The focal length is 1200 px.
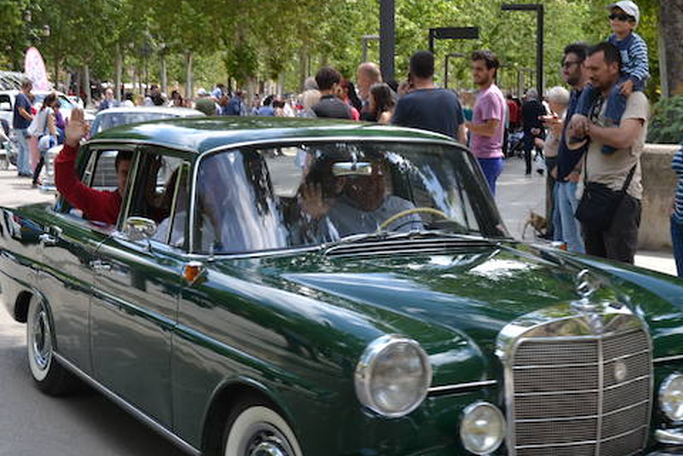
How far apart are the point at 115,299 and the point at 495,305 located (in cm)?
206

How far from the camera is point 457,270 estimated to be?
4.76 m

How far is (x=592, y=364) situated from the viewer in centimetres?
410

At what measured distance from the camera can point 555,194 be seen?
896cm

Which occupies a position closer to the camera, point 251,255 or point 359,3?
point 251,255

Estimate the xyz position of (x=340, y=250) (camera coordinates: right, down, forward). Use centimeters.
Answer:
(0, 9, 499)

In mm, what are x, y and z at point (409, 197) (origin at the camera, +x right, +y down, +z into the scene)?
(304, -137, 5379)

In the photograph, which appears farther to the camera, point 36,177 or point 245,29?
point 245,29

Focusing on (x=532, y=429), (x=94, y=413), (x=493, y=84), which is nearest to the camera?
(x=532, y=429)

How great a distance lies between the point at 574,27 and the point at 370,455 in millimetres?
59199

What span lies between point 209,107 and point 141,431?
42.6ft

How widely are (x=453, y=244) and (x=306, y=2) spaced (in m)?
46.0

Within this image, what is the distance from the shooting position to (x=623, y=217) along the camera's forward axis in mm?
7292

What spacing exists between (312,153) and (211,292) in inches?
36.2

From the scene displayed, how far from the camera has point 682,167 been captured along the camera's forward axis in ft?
22.2

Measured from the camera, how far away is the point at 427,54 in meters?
9.61

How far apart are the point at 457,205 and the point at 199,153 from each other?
1203 mm

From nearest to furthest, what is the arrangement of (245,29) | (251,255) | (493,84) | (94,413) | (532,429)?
(532,429), (251,255), (94,413), (493,84), (245,29)

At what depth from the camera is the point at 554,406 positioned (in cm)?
406

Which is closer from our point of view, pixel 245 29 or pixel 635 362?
pixel 635 362

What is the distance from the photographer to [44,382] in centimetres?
689

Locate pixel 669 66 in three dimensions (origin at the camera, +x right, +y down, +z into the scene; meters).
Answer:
(4.79, -2.36, 17.40)

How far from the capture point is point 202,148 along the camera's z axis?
5.23m
